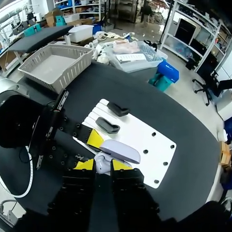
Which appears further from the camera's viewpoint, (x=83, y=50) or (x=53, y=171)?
(x=83, y=50)

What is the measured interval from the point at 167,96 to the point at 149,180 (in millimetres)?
324

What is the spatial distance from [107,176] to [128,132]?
0.14 m

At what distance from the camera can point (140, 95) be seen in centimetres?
36.7

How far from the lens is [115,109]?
290mm

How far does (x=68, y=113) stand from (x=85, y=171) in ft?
0.88

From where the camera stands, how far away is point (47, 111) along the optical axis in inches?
4.52

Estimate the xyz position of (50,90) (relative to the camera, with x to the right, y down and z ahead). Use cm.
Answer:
(-26.2, -11.0, 34.0)

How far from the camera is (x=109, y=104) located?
0.969 feet

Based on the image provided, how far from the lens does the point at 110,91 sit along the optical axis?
0.36 meters

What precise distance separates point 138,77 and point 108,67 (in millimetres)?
310

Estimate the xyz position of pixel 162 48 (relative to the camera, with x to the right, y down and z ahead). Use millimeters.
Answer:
(1419, -1993, 2293)

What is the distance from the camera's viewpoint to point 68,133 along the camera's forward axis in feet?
0.39

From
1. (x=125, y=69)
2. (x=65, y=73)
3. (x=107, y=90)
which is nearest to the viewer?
(x=65, y=73)

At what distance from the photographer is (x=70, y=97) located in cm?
33.3

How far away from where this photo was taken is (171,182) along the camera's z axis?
0.803ft

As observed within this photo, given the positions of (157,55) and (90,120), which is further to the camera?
(157,55)
